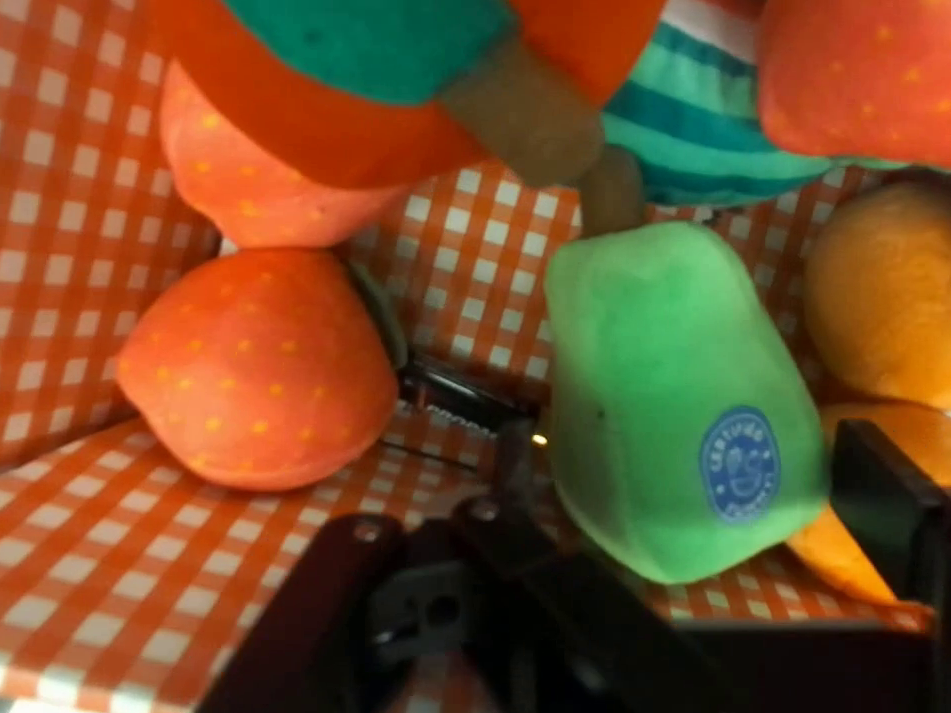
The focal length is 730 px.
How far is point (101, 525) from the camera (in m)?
0.137
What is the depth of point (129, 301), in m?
0.159
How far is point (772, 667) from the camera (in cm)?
8.8
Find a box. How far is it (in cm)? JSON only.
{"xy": [2, 329], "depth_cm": 12.9}
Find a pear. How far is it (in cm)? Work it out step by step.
Position in the image: (667, 351)
Edge pixels: (580, 240), (744, 560)
Size in the image = sqrt((744 - 580)**2 + (560 - 240)**2) = 360 px
Real size ~ 7.6 cm
Depth = focal length * real size / size in the image = 730 * 7.6 / 360 = 15.4 cm
